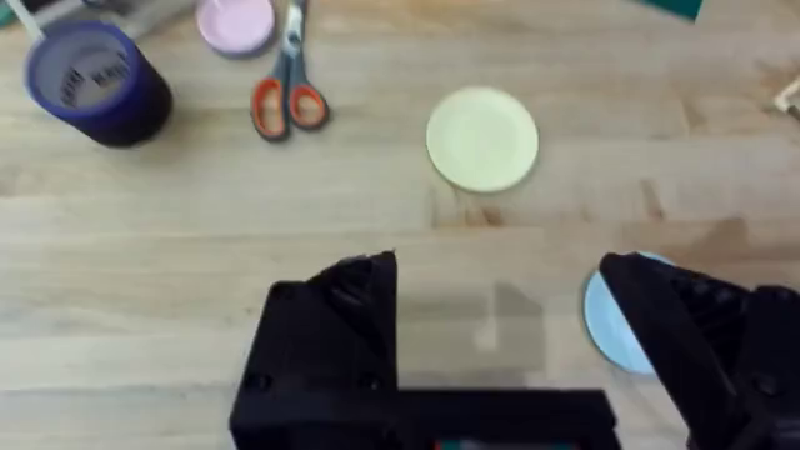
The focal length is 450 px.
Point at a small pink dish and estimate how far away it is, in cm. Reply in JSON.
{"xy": [238, 23], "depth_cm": 49.1}
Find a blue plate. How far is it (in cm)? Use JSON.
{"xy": [608, 328], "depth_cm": 43.2}
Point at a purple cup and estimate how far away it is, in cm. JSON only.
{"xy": [95, 81], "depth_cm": 46.4}
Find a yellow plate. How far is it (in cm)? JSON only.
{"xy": [483, 138], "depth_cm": 47.5}
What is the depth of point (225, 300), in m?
0.433
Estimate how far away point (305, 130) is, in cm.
47.3
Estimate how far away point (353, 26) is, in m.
0.506
